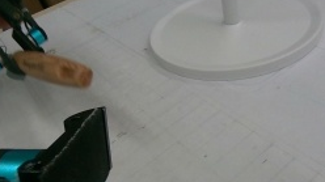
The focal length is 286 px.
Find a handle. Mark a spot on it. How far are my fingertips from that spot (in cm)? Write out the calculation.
Where the fingertips would meet: pixel (213, 127), depth: about 11.2 cm
Handle: pixel (54, 71), depth: about 22.8 cm
Forward = object depth - fingertip depth = 22.8 - 11.2 = 11.6 cm
Right of the fingertips: about -11.8 cm
Down from the fingertips: about -3.8 cm
Total distance = sqrt(forward^2 + right^2 + down^2) = sqrt(11.6^2 + (-11.8)^2 + (-3.8)^2) = 17.0 cm
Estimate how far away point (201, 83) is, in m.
0.29
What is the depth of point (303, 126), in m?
0.22
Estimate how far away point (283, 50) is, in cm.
28.5
